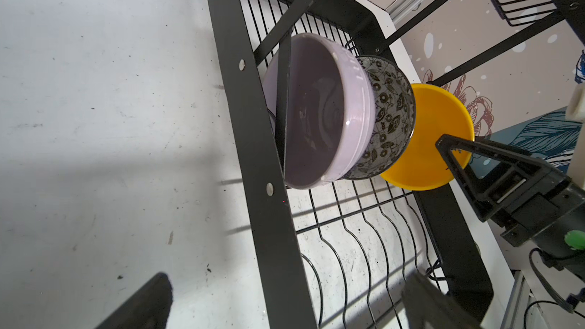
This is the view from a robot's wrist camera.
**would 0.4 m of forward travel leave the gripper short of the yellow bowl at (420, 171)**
no

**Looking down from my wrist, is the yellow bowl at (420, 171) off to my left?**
no

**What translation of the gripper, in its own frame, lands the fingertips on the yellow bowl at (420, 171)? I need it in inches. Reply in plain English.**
In the end effector's own frame, reaching the yellow bowl at (420, 171) takes a move of 6.7 in to the right, 2.9 in down and 7.5 in forward.

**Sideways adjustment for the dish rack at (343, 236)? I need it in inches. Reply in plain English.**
I need to move sideways to line up with the dish rack at (343, 236), and the move is 2.5 in to the right.

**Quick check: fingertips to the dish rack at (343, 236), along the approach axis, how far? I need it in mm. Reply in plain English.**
Looking down the gripper's axis, the fingertips are behind the dish rack at (343, 236) by 129 mm.

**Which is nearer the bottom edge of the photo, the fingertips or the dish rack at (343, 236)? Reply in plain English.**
The fingertips are nearer the bottom of the photo than the dish rack at (343, 236).

